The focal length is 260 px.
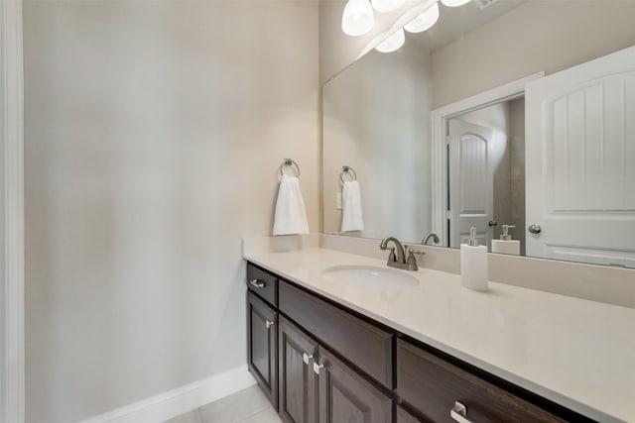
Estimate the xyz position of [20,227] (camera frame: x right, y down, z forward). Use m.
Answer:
(-1.14, 0.06, 0.99)

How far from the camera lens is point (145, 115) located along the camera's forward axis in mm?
1250

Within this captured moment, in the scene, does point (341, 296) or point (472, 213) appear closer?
point (341, 296)

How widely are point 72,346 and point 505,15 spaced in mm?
2183

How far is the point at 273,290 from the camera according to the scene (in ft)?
3.92

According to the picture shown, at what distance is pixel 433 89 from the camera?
47.3 inches

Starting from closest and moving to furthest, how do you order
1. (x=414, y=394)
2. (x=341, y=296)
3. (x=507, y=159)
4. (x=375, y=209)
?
(x=414, y=394) < (x=341, y=296) < (x=507, y=159) < (x=375, y=209)

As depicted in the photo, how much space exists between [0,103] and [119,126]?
0.35 metres

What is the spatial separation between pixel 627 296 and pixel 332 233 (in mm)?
1299

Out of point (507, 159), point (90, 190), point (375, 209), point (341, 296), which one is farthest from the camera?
point (375, 209)

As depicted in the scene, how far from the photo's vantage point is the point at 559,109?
0.82 meters

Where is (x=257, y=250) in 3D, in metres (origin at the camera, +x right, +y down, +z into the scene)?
(-0.37, 0.24, 1.57)

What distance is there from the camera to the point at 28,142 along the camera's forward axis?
1.03 m

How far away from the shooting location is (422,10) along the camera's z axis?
121 centimetres

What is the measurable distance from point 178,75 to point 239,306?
4.28 feet

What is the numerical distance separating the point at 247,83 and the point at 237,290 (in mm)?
1231

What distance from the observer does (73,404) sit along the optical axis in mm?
1116

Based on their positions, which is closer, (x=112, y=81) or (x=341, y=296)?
(x=341, y=296)

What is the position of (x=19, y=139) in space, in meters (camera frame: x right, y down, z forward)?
(-1.14, -0.28, 0.99)

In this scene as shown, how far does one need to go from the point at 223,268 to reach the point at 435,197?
3.88 feet

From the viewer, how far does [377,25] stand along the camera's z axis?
1446 millimetres

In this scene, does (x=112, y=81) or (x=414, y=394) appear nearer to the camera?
(x=414, y=394)

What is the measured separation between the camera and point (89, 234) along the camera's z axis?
3.73ft
